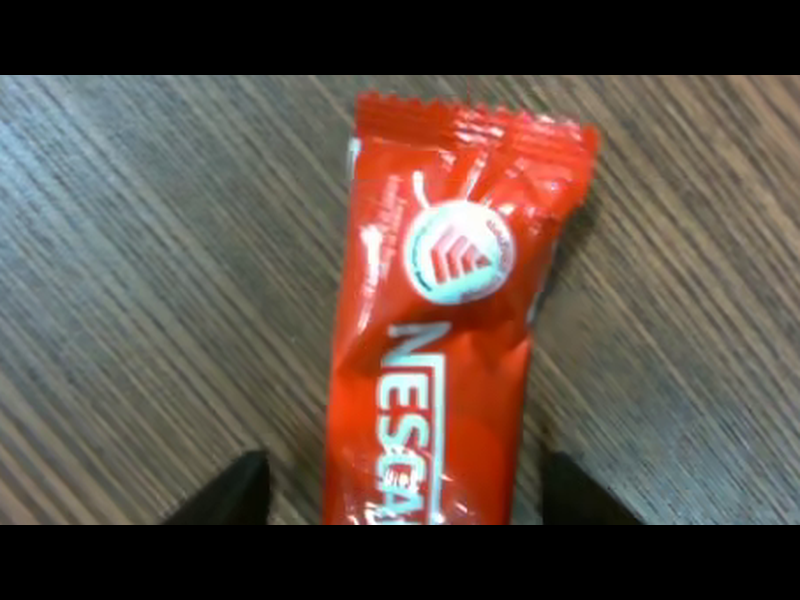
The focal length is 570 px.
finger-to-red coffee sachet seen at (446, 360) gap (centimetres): 3.1
